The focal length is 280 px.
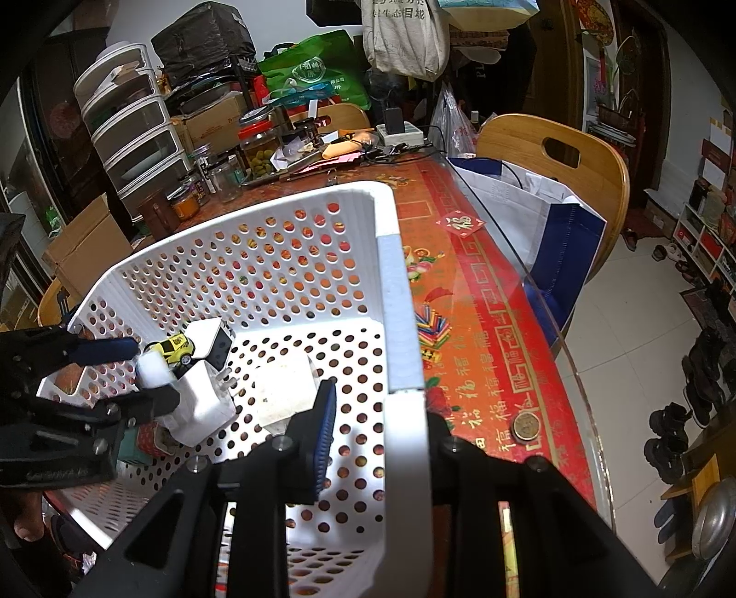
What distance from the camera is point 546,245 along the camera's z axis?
1.346ft

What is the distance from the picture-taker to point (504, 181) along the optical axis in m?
0.536

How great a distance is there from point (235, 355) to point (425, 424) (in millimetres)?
227

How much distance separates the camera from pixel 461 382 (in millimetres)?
204

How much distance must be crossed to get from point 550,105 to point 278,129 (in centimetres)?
180.5

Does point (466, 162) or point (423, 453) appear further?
point (466, 162)

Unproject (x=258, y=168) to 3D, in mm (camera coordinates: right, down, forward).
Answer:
(-259, -356, 582)

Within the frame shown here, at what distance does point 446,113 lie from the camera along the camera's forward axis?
0.643m

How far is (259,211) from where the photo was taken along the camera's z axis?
179 millimetres

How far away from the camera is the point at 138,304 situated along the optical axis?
23.9 cm

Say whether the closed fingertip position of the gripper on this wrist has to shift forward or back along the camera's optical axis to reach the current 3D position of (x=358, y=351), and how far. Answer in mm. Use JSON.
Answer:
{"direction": "forward", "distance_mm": 95}

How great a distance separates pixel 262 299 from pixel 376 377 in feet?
0.394

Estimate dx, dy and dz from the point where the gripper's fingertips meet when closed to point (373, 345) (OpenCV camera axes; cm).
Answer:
(0.5, -1.3, 9.7)

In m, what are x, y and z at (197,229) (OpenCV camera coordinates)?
(-0.133, -0.068, 0.187)

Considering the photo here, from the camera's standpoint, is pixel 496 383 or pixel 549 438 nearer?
pixel 549 438

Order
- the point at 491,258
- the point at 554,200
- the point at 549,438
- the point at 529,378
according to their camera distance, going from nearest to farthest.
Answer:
the point at 549,438 → the point at 529,378 → the point at 491,258 → the point at 554,200

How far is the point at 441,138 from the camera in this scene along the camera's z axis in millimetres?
683

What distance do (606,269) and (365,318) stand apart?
1.708 metres

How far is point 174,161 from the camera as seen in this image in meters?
0.563

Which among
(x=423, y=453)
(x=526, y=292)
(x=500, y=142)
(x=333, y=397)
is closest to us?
(x=423, y=453)

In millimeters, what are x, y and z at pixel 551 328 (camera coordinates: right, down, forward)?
(166, 11, 217)

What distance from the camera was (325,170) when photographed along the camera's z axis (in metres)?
0.555

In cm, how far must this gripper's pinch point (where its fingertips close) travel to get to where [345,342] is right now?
10.7

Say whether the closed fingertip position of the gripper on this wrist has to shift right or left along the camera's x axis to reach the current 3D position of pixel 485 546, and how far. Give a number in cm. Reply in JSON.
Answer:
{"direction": "right", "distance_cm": 2.4}

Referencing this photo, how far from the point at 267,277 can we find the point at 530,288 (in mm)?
249

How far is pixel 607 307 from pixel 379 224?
1504mm
